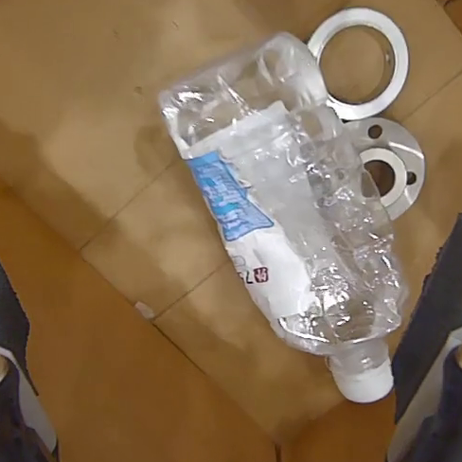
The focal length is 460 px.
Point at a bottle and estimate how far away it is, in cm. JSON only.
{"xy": [286, 186], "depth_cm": 20.1}
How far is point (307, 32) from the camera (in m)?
0.221
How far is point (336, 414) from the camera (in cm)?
27.2
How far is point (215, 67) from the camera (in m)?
0.204
